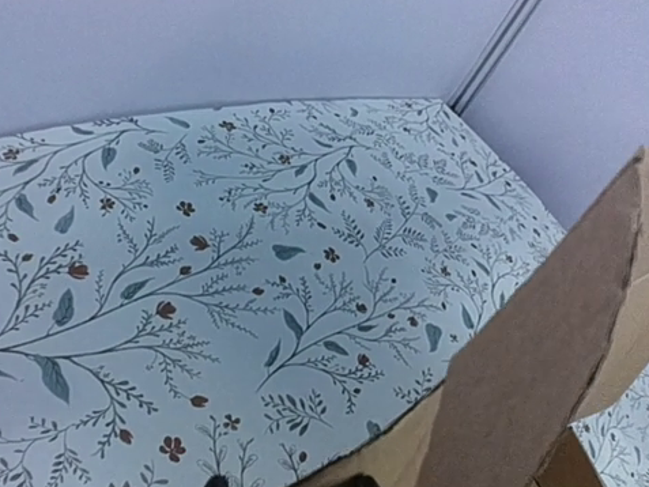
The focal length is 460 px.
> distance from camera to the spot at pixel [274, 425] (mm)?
about 307 millimeters
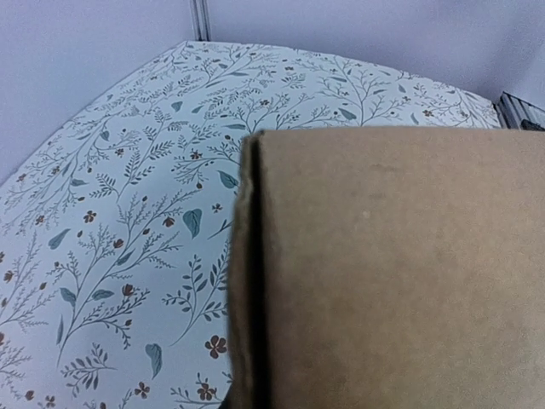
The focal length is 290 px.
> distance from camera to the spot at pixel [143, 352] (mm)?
about 190 millimeters
